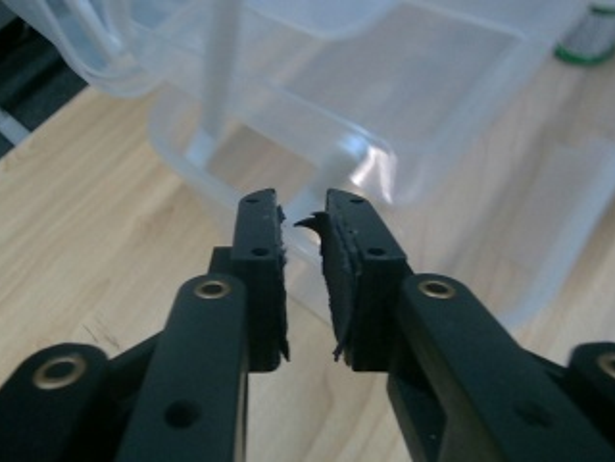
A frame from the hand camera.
1. Report the depth value at the surface at (527, 226).
(1) 26.0 cm (2) 63.4 cm (3) 40.6 cm
1
2. From this vantage point, how far off is the surface at (352, 385)?
(1) 39.7 cm (2) 22.3 cm (3) 12.5 cm
2
3. how far the surface at (462, 218) from the surface at (352, 385)
(1) 3.0 cm (2) 12.3 cm (3) 6.1 cm (4) 1.5 cm
2
4. From where the camera stands, is the surface at (346, 197) or the surface at (464, 87) closer?
(1) the surface at (464, 87) (2) the surface at (346, 197)
2
